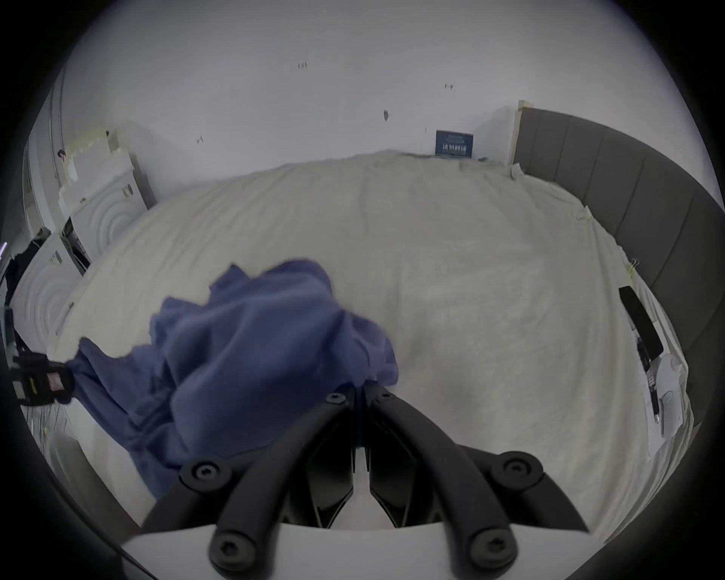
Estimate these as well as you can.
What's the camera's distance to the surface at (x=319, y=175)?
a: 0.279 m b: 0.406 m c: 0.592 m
c

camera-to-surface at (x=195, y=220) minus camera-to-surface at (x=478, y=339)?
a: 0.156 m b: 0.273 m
b

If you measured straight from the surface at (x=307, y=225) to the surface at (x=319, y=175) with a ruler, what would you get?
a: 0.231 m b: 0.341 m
b

